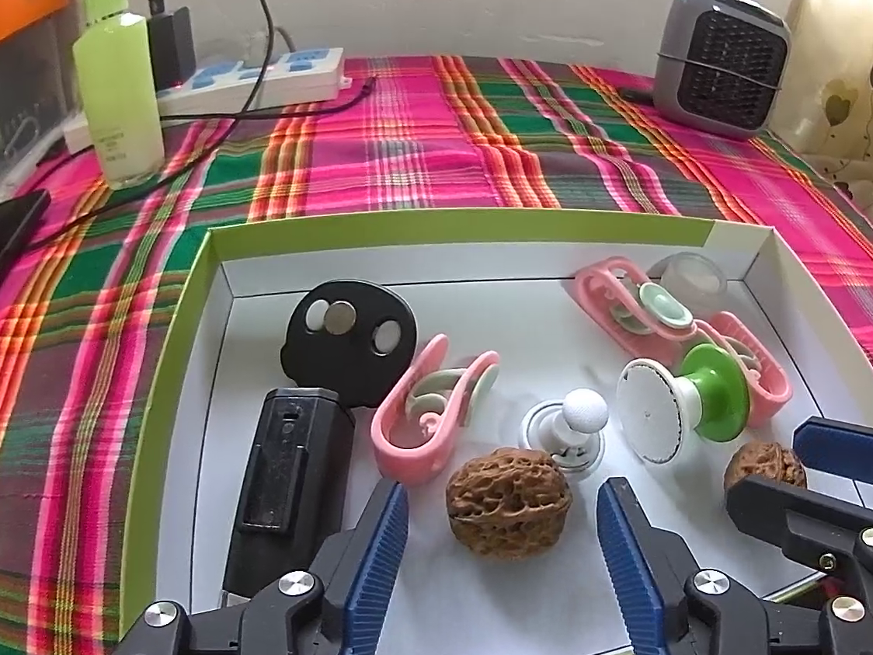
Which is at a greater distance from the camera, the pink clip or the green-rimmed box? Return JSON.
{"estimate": "green-rimmed box"}
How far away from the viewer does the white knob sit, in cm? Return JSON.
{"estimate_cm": 12.1}
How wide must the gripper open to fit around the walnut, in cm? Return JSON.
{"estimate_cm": 3.1}
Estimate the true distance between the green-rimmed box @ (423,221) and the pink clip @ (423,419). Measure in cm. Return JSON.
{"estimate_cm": 7.4}
